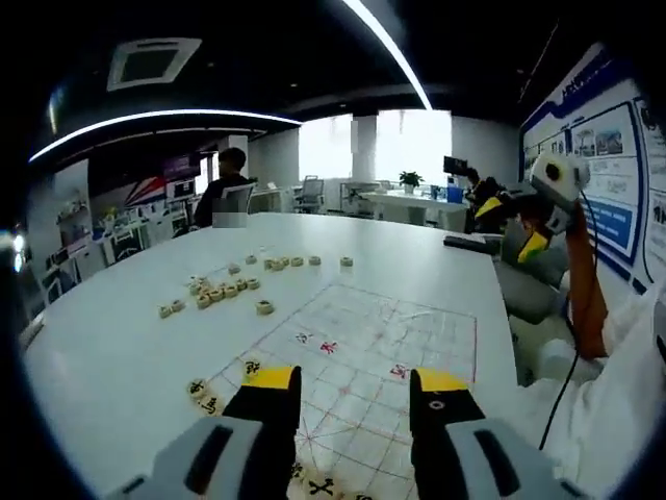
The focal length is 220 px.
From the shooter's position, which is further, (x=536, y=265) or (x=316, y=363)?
(x=536, y=265)

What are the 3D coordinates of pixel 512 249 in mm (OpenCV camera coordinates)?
(942, -114, 1002)

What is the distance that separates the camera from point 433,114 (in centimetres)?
355.8

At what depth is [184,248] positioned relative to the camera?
61.9 cm

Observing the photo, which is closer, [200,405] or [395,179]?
[200,405]

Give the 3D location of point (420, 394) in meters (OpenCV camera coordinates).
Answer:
(0.031, 0.053, 0.080)

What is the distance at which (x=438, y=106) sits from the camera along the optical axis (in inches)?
134.46

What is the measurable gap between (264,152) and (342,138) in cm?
255.5

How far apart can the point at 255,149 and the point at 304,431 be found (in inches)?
287.81

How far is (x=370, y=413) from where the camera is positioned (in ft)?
0.536

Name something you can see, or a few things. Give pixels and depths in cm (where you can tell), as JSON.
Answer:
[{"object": "board", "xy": [380, 359], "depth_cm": 22.5}, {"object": "white counter", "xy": [135, 345]}]

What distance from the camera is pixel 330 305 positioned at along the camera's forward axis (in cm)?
32.6

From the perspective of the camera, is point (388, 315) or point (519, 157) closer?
point (388, 315)

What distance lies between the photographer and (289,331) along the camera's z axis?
26.8 centimetres

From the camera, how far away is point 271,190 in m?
3.885

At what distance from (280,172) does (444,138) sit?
14.196 feet

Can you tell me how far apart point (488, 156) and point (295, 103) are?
4289mm

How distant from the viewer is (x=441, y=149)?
149.03 inches
